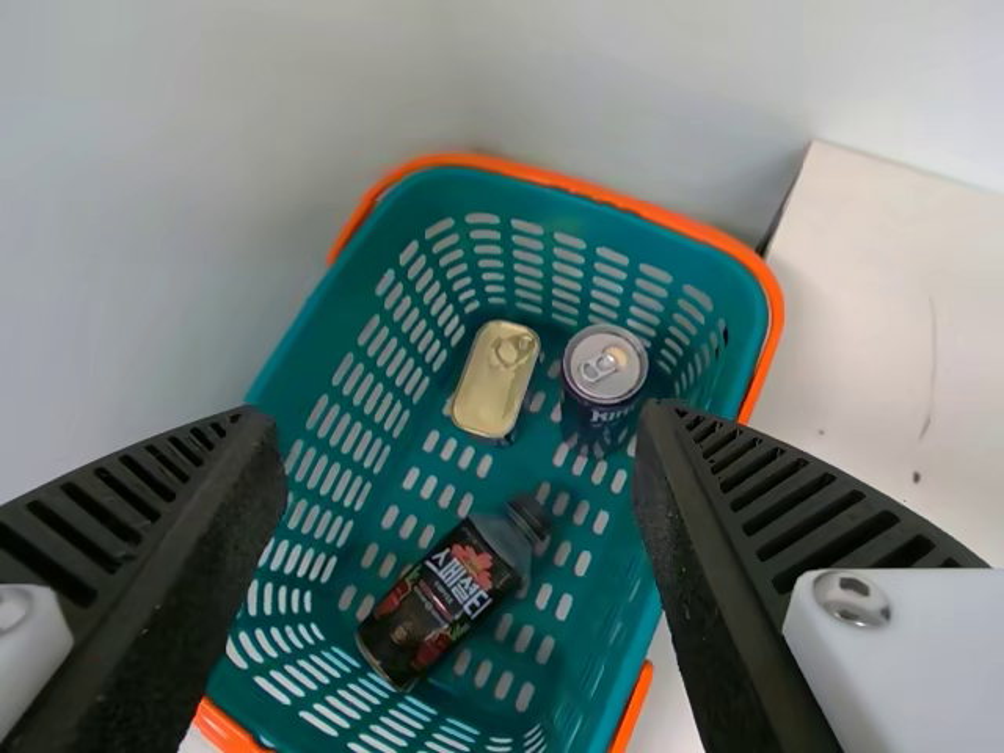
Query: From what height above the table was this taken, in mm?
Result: The camera is at 388 millimetres.
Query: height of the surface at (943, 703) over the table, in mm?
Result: Its height is 323 millimetres.
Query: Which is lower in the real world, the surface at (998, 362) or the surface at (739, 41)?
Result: It's the surface at (998, 362).
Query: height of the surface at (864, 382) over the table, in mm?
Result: It's 0 millimetres up.
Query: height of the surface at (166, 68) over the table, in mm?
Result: Its height is 140 millimetres.
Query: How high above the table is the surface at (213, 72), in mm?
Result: Its height is 119 millimetres.
